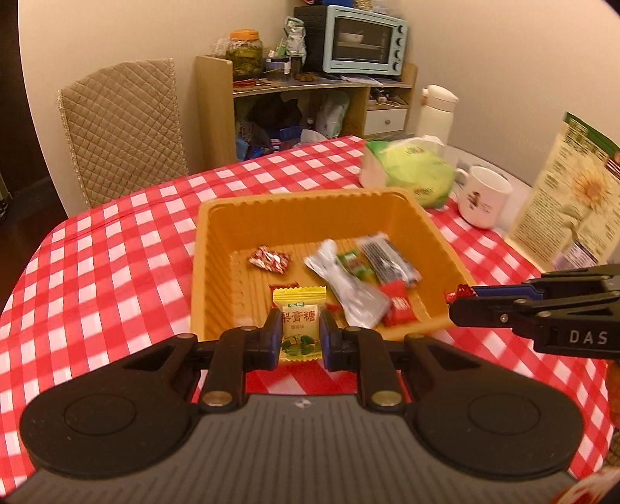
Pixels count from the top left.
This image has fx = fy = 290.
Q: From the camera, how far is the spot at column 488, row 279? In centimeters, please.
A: 34.4 cm
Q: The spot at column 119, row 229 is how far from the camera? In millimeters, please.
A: 379 mm
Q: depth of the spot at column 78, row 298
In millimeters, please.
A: 283 mm
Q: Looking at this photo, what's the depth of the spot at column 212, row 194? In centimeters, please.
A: 45.6 cm
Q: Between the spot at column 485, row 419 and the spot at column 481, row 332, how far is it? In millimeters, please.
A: 303 mm
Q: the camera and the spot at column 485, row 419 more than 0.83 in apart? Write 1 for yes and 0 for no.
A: 1
